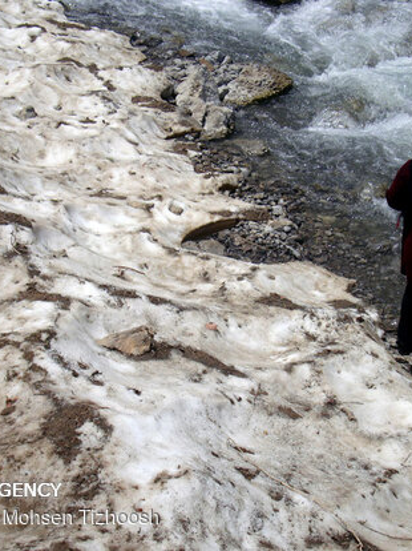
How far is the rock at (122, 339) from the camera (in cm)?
468.4
